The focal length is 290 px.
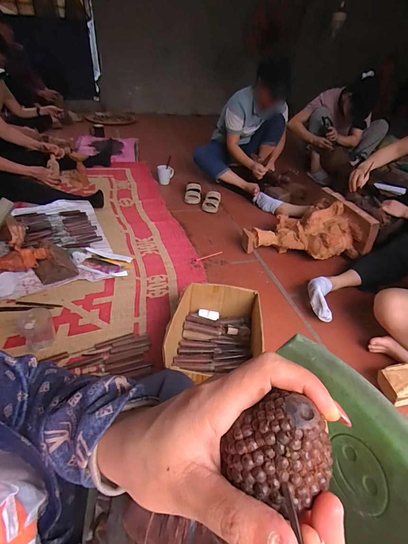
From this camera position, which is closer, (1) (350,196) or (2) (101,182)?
(1) (350,196)

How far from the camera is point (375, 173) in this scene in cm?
214.5

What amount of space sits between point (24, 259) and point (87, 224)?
15.31 inches

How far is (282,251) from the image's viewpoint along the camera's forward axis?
1345 mm

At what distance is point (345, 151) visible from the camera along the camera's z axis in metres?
1.950

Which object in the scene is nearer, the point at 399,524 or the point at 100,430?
the point at 100,430

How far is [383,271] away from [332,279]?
21.6 centimetres

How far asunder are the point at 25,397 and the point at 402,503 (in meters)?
0.354

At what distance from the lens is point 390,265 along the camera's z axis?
1.127 meters

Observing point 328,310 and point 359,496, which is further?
point 328,310

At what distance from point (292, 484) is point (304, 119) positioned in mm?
2133

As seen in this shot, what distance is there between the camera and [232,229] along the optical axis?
4.742 ft

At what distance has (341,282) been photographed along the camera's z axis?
112.4cm

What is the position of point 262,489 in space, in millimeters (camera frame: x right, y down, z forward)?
(26, 98, 133)

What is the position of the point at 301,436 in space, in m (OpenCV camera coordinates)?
(0.043, 0.072, 0.130)

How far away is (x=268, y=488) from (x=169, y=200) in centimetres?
167.0

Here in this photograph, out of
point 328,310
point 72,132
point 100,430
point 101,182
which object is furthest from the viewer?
point 72,132

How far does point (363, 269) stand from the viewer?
1.170 meters

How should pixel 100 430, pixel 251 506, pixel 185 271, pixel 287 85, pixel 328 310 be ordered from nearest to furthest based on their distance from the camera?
1. pixel 251 506
2. pixel 100 430
3. pixel 328 310
4. pixel 185 271
5. pixel 287 85

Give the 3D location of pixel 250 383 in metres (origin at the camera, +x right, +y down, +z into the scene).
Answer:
(0.023, 0.057, 0.150)

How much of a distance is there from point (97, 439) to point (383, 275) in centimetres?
122.9

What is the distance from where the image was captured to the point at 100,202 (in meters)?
1.474

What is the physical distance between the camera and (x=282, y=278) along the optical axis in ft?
4.445
